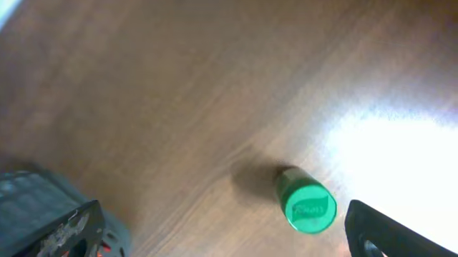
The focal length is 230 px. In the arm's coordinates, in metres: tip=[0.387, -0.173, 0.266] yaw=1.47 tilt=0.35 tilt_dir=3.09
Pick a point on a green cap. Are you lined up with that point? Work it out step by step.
Green cap: at (308, 208)
Going straight down, the gripper lands at: (231, 135)
Gap right in the image ≈ 0.098 m
Gap up in the image ≈ -0.082 m
Image right, in the arm's axes = (cos(yaw), sin(yaw)) = (cos(1.47), sin(1.47)) = (0.101, 0.995)
Image up, in the arm's axes = (-sin(yaw), cos(yaw)) = (-0.995, 0.101)
Move = gap right × image right + gap up × image up = 0.098 × (0.101, 0.995) + (-0.082) × (-0.995, 0.101) = (0.091, 0.089) m
New position = tip + move = (0.387, -0.173) + (0.091, 0.089) = (0.478, -0.084) m
Length of the move = √(0.091² + 0.089²) = 0.127 m
Lined up (within 0.02 m)? 0.127 ≥ 0.02, so no
